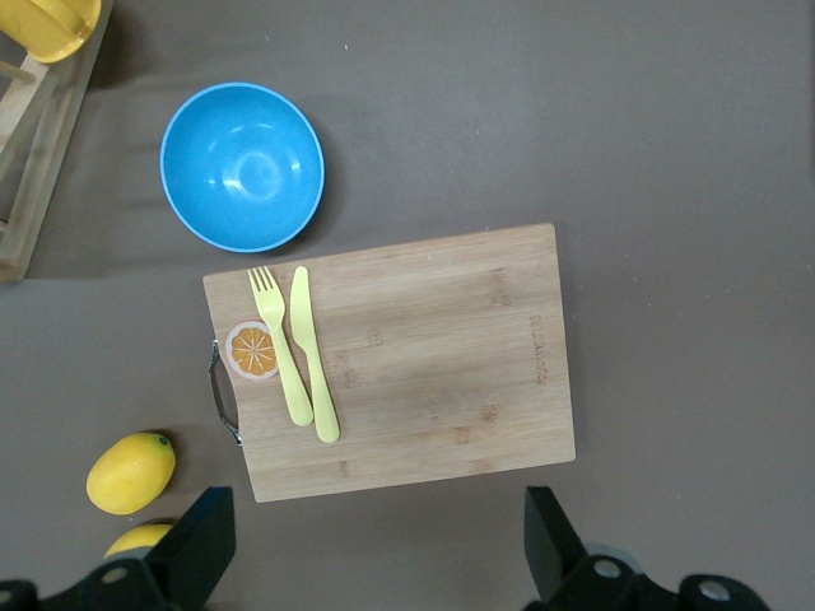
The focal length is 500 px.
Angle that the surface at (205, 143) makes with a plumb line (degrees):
46
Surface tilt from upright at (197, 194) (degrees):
40
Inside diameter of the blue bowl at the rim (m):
0.126
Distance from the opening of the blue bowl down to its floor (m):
0.040
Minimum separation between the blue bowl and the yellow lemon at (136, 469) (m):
0.198
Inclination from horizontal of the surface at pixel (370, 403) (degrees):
1
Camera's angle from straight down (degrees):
10
